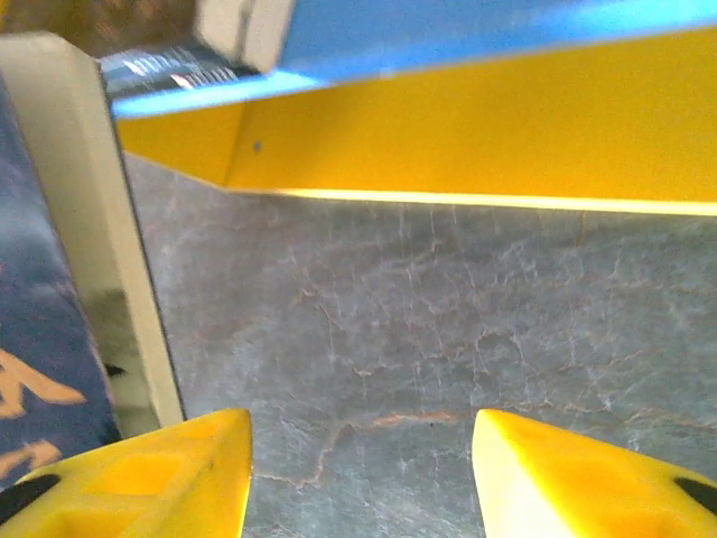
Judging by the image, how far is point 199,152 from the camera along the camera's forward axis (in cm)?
34.8

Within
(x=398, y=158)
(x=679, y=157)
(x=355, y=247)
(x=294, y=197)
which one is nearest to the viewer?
(x=679, y=157)

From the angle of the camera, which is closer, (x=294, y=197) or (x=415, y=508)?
(x=415, y=508)

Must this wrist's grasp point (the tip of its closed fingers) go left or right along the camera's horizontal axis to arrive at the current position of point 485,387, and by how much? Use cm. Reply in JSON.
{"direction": "right", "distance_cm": 6.3}

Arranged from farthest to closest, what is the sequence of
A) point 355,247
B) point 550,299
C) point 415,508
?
point 355,247 → point 415,508 → point 550,299

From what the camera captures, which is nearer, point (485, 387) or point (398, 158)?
point (485, 387)

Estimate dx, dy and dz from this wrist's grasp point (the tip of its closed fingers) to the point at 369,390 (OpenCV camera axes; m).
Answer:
(0.003, 0.041, 0.173)

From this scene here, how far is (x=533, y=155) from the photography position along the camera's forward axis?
0.221m

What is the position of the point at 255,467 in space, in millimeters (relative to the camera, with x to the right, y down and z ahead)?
(-76, 144, 309)

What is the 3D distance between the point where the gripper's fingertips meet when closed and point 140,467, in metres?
0.043

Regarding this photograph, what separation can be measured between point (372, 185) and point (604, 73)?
13.7 cm

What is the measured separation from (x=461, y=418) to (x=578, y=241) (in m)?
0.108

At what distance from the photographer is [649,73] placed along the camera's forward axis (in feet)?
0.642

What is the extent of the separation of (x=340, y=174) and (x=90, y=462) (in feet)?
0.815

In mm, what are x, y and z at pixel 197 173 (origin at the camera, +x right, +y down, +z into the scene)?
(-133, -74, 350)

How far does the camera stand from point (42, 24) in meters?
0.201

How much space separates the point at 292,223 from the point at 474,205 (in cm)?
14.3

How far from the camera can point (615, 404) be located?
19.2cm

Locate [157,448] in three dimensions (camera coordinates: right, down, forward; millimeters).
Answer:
(-34, 30, 72)

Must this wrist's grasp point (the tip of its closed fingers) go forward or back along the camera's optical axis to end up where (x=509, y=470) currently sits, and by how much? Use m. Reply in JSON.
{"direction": "back", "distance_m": 0.020}

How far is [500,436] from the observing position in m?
0.078

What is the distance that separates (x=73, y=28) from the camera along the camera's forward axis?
176 millimetres

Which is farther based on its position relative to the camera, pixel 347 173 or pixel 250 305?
pixel 250 305

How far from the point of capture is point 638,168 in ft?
0.632

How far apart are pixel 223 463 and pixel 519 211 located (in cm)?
20.0

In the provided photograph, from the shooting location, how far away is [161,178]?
1.503 feet

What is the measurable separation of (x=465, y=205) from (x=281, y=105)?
0.179 metres
